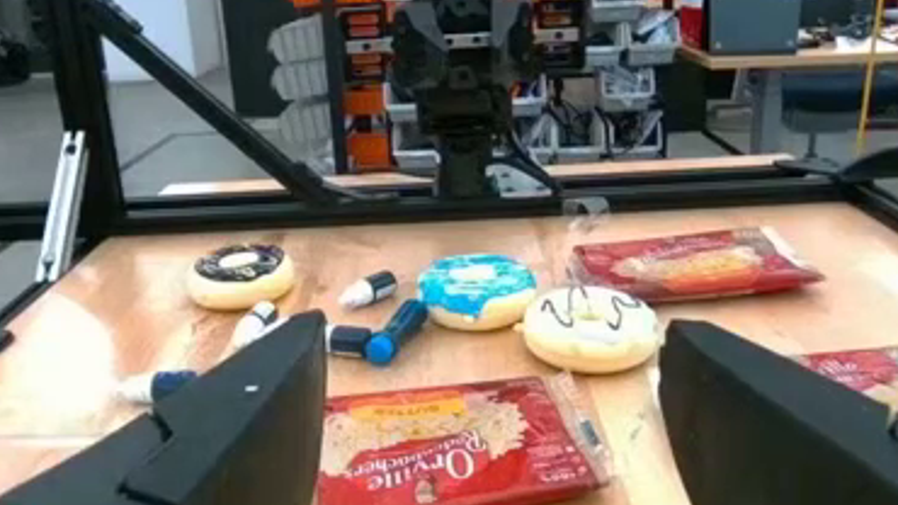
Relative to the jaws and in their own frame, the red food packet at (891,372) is 24.9 cm to the right, 17.6 cm down and 27.2 cm forward.
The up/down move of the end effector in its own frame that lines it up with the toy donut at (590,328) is 18.2 cm down.
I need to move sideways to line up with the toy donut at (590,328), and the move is 9.7 cm to the right.
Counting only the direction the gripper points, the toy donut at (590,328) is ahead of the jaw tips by 33.2 cm.
